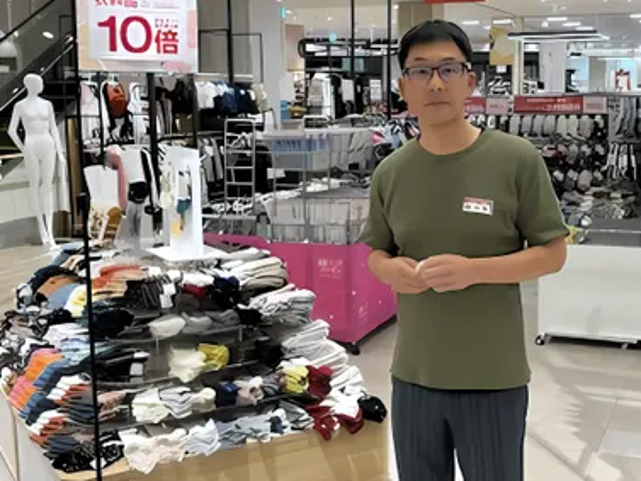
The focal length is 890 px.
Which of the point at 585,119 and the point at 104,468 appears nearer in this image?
the point at 104,468

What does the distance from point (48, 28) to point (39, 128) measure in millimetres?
4363

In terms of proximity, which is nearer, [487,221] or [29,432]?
[487,221]

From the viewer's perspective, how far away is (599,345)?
229 inches

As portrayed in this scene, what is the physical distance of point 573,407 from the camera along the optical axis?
4696 mm

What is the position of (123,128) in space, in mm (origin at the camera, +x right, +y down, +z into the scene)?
(-953, -547, 4409)

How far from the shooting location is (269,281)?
143 inches

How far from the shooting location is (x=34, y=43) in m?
12.4

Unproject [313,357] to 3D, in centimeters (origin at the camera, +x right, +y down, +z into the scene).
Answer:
(-2, 47, 364)

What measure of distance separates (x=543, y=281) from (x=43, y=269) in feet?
10.6

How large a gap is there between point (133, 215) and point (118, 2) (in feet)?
3.48

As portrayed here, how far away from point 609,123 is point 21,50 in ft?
27.2

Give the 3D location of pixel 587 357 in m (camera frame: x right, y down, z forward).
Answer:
(1.69, 0.74, 5.58)

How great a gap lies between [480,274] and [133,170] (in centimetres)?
196

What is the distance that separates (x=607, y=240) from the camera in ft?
19.2

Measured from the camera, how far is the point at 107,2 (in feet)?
9.54

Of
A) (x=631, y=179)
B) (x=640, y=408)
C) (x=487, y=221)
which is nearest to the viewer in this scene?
(x=487, y=221)

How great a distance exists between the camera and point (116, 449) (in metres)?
3.15

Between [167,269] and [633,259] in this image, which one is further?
[633,259]

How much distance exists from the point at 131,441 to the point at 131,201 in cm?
102

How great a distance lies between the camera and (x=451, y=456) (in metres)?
2.29

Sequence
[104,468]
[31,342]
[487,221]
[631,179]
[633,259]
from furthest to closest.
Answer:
[631,179] → [633,259] → [31,342] → [104,468] → [487,221]

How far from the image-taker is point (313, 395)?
3.50m
